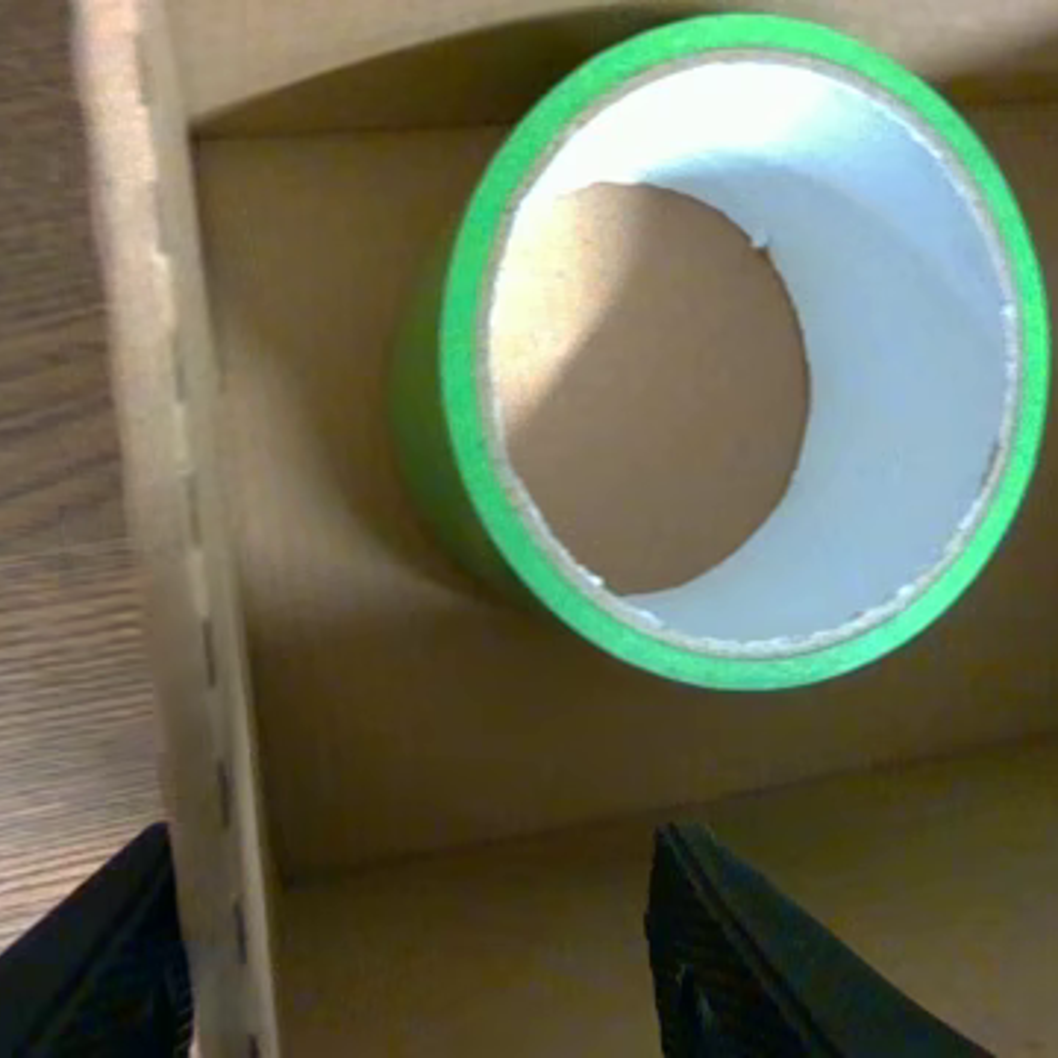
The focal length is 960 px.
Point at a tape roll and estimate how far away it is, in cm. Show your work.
Pixel: (745, 113)
Edges: (596, 642), (894, 61)
Size in the image = √((894 − 596)² + (642 − 61)²) = 653 px
Real size ≈ 9.0 cm
Distance = focal length × real size ÷ size in the image = 960 × 9.0 ÷ 653 = 13.2 cm
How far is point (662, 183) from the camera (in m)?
0.174
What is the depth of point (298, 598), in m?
0.166
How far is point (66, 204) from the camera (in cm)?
15.8
